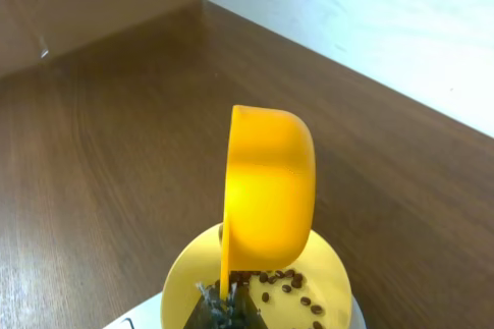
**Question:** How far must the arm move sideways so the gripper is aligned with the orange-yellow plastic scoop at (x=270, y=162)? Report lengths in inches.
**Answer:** right 0.5 inches

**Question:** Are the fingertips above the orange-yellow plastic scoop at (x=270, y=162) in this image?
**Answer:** no

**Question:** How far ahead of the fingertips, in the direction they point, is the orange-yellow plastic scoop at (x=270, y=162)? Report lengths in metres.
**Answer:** 0.021 metres

